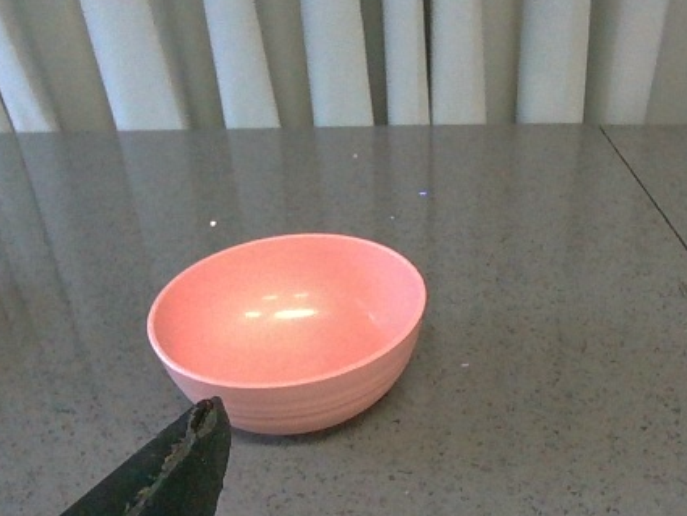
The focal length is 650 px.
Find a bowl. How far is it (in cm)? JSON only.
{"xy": [290, 332], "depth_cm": 38.0}
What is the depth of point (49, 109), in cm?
72.4
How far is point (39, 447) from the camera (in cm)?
30.9
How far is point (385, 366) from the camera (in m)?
0.29
